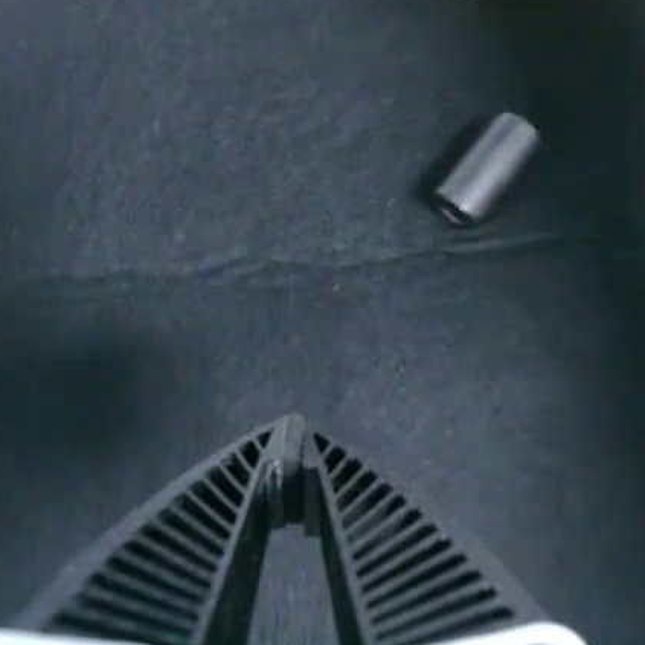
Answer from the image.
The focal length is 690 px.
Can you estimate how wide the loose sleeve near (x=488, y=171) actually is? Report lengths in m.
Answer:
0.018 m
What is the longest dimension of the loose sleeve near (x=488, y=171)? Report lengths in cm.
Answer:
3.9 cm
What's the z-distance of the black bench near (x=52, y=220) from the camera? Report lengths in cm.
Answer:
22.9 cm
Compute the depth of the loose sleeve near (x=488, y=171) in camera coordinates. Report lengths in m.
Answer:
0.214 m
